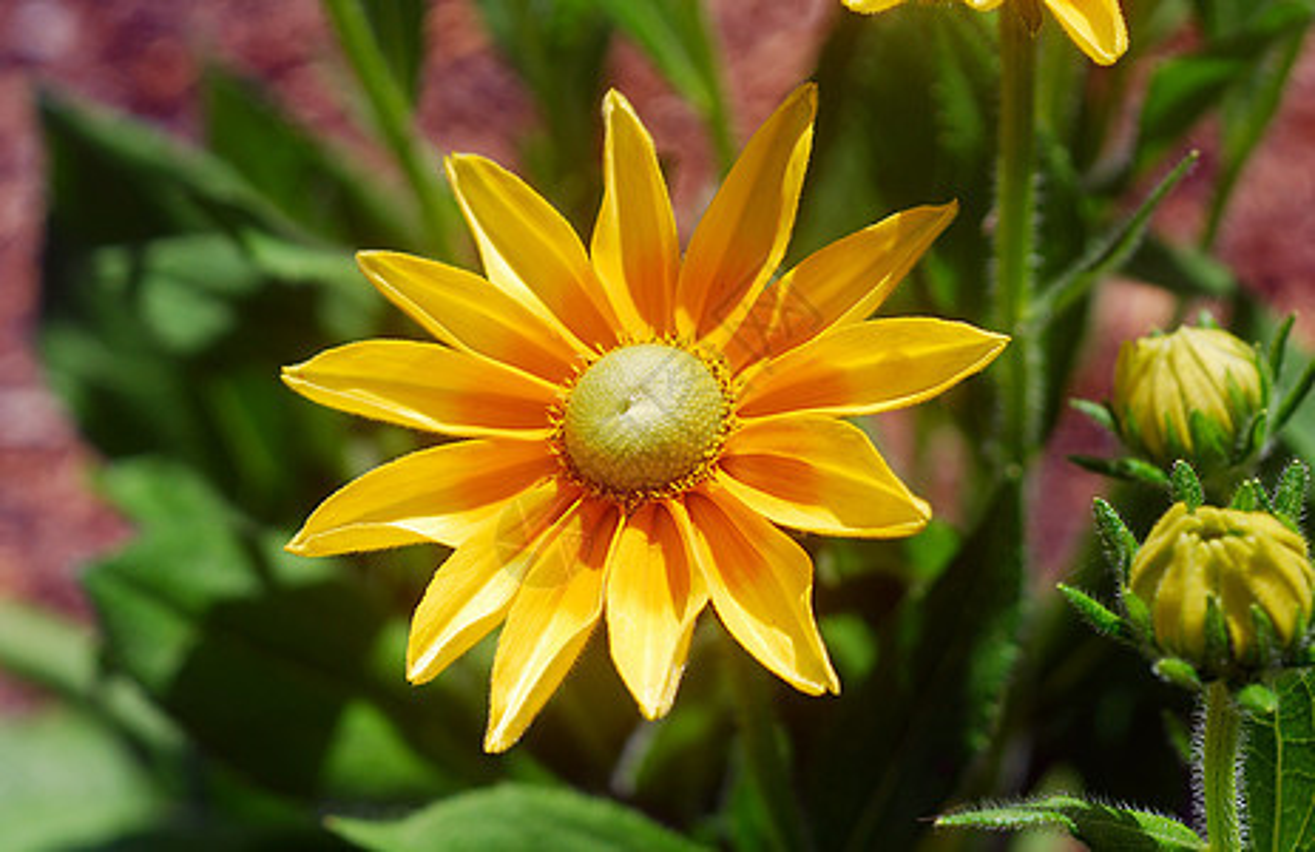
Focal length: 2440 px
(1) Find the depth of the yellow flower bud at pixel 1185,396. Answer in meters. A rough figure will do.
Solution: 0.29 meters
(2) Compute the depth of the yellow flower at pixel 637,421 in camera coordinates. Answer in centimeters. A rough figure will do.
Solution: 29 centimeters
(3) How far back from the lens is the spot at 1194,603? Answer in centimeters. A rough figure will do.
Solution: 26 centimeters
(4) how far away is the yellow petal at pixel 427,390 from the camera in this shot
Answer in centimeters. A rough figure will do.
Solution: 29 centimeters
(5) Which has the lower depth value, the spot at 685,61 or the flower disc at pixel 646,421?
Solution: the flower disc at pixel 646,421
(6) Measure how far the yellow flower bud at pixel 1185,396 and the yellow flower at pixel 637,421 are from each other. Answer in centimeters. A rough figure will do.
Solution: 7 centimeters
